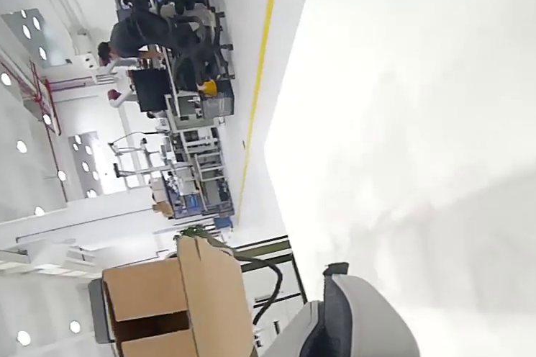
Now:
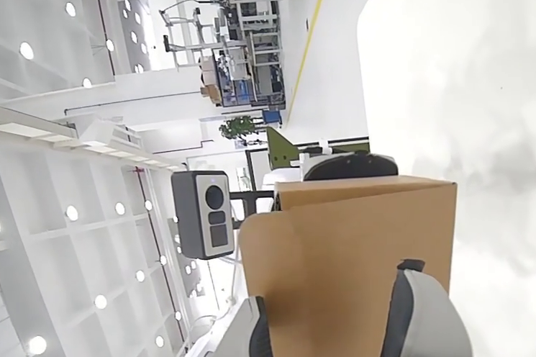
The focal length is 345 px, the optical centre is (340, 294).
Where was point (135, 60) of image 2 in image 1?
[88, 187]
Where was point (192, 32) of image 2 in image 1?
[141, 159]
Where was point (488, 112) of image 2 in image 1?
[356, 210]
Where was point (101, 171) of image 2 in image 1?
[55, 292]
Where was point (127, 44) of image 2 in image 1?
[79, 174]
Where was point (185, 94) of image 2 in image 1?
[137, 212]
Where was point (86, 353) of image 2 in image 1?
out of view
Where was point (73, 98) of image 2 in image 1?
[24, 227]
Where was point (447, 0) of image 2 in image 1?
[316, 134]
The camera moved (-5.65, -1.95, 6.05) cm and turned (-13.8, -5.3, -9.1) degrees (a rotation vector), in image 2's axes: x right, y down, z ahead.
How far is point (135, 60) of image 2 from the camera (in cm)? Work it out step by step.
In image 1: (88, 187)
Lens distortion: too large to triangulate
Depth ~ 490.5 cm
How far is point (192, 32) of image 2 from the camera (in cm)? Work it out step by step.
In image 1: (141, 159)
Lens distortion: too large to triangulate
Depth ~ 414.6 cm
